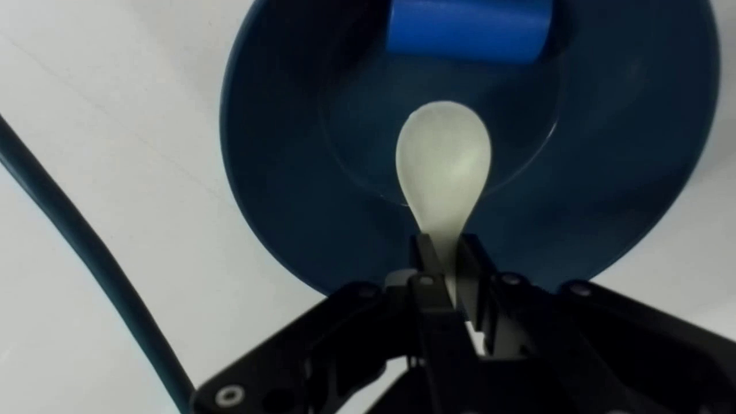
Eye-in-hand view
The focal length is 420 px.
> Could you tell me how far apart the white spoon at [443, 157] and the spot at pixel [679, 95] really are? (in cm) Round it.
9
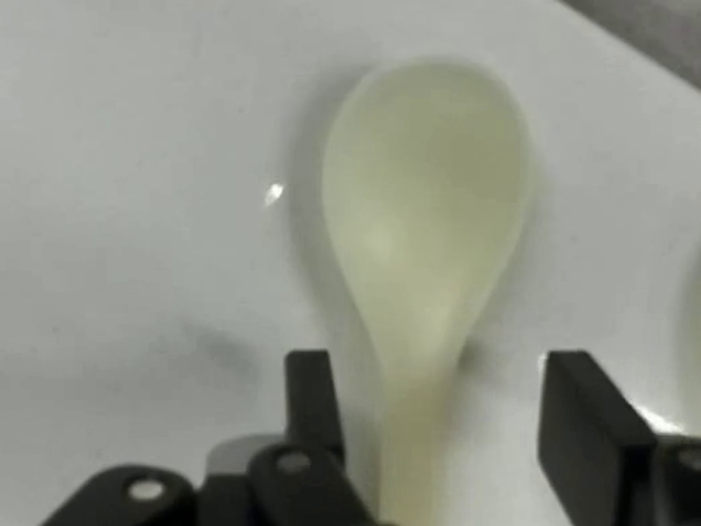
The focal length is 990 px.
> Could you tell me how far apart the spot at pixel [430, 396] and the white spoon at [427, 166] really are? (in cm) Round it.
4
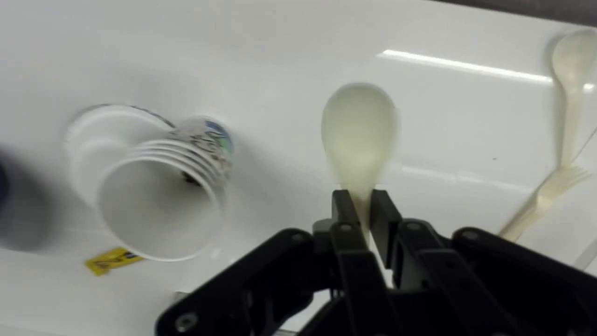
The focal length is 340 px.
> Could you tell me how far apart the spot at pixel [300, 48] and the white spoon at [359, 125] really are? (in cm) Round it.
17
